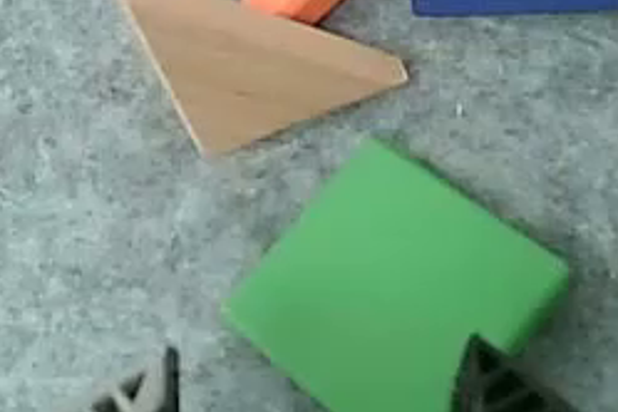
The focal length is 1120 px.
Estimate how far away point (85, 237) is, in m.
0.16
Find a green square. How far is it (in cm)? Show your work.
Location: (395, 299)
Edges: (319, 402), (471, 197)
Apparent span = √((471 - 319)² + (402 - 197)²) = 255 px
Physical span ≈ 3.1 cm
Distance = focal length · physical span / apparent span = 1120 · 3.1 / 255 = 13.6 cm
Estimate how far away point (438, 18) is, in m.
0.16
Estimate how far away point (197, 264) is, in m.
0.15
